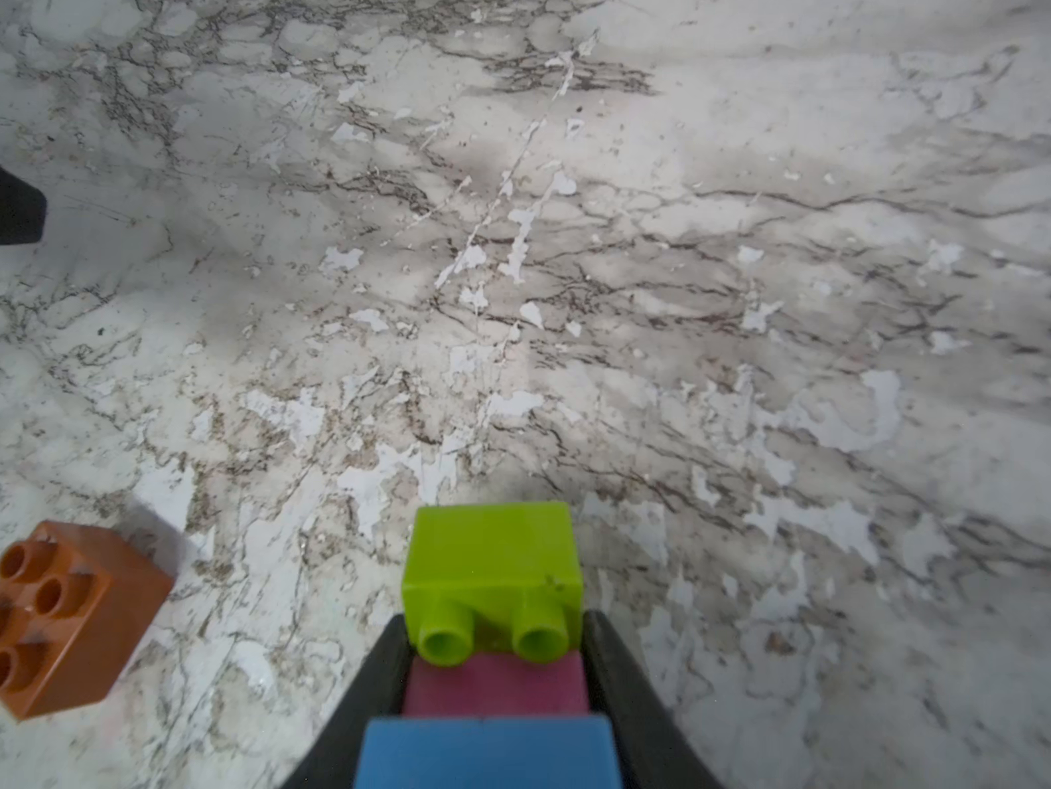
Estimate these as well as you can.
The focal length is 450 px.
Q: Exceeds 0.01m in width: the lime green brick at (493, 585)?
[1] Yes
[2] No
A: 1
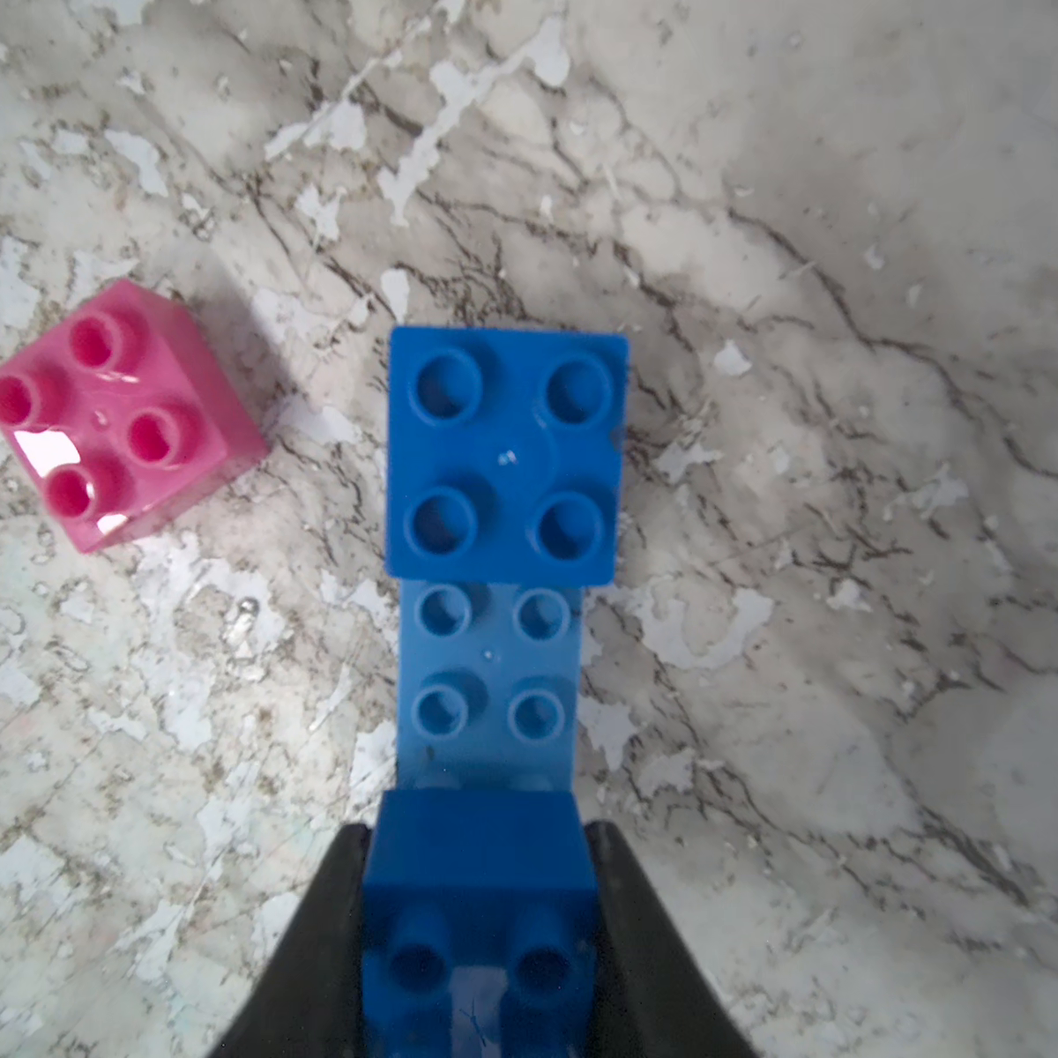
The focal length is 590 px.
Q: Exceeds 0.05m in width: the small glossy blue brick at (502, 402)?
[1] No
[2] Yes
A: 1
